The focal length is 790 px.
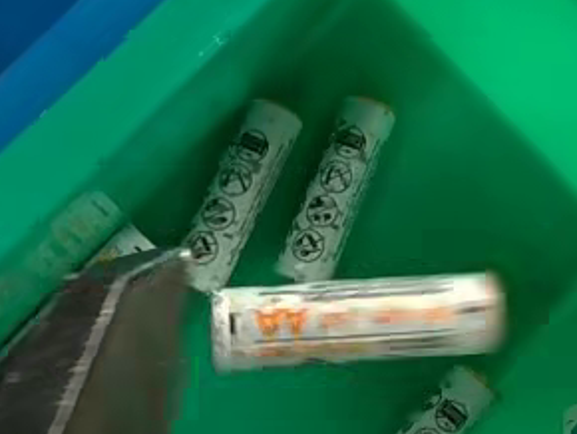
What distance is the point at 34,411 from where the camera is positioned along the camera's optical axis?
0.206 ft

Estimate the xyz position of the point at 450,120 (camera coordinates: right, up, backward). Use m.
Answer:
(0.044, 0.026, -0.212)

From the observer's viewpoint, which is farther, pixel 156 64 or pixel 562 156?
pixel 562 156

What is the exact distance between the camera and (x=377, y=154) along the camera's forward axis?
0.687 ft

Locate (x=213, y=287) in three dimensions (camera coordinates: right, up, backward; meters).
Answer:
(-0.019, -0.018, -0.200)

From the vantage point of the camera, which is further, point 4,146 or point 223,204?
point 223,204

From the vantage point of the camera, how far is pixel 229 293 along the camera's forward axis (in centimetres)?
18.0

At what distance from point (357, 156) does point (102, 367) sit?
0.144 metres

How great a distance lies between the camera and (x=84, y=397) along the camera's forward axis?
0.065 m

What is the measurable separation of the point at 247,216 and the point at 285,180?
1.6cm

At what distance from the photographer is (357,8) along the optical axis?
20.9 cm

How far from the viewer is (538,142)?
0.680 feet

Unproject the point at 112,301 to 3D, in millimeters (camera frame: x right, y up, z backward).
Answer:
(-17, -8, -78)

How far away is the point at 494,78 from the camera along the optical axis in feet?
0.660

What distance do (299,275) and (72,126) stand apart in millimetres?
99

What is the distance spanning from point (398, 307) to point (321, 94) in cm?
6.5

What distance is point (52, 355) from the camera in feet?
0.225

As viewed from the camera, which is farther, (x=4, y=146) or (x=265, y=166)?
(x=265, y=166)

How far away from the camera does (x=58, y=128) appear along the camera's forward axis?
0.118m
